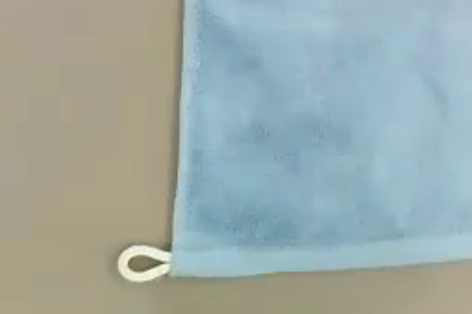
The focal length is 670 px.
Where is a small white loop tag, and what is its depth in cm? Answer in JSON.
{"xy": [139, 252], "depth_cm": 38.9}
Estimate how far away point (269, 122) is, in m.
0.390
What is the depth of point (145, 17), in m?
0.350
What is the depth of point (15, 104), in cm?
34.2
